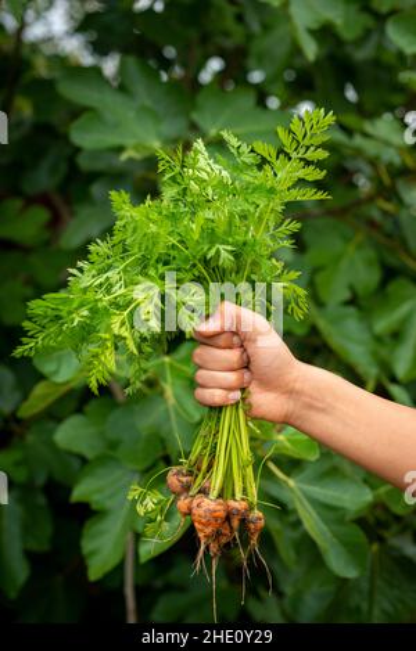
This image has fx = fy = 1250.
Check whether the distance from the camera to the bunch of carrots at x=219, y=489 is below 2 m. -> yes
From the camera, how far is the orange carrot root at x=208, y=524 (m)? -> 1.165 m
I want the one farther from the camera, the spot at pixel x=235, y=460 or the spot at pixel x=111, y=503. -> the spot at pixel x=111, y=503
Checking: how far is the spot at pixel x=193, y=227 from my camera right now (m)? -> 1.155 m
Depth estimate for the spot at pixel x=121, y=139, please. Use m. -> 1.742 m
Can you estimate how far the spot at pixel x=235, y=460 is from the bunch of carrots at x=219, y=489 (m)? -> 0.032 m
Based on this photo, what's the distance between the orange carrot root at x=208, y=524 and the spot at pixel x=111, y=503 (m)? -> 0.453 m
